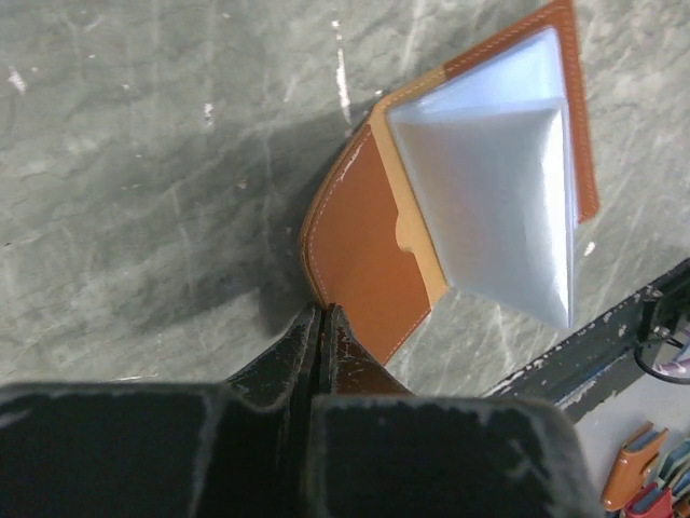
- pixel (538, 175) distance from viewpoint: 5 inches
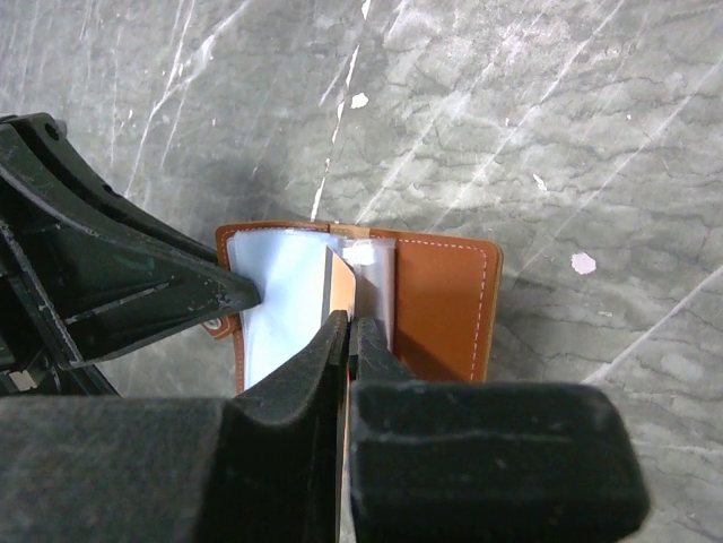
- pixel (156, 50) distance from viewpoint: 11 inches
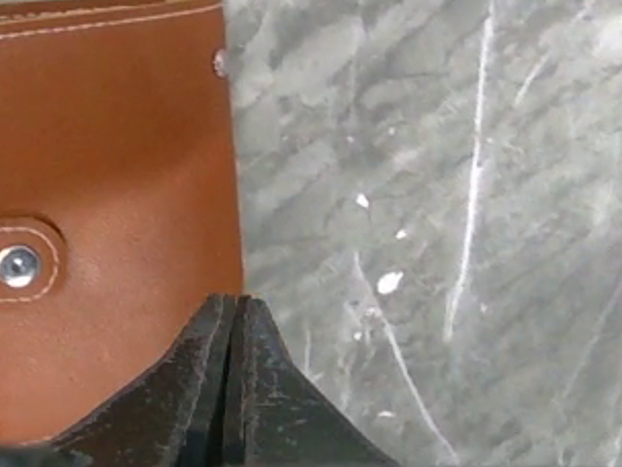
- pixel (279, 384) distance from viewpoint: 4 inches
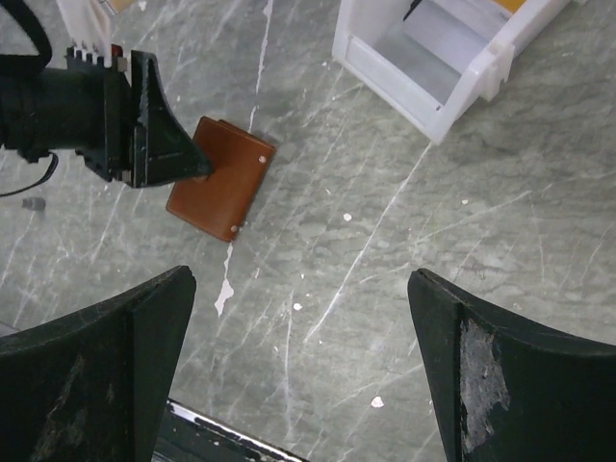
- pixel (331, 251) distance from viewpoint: 13 inches
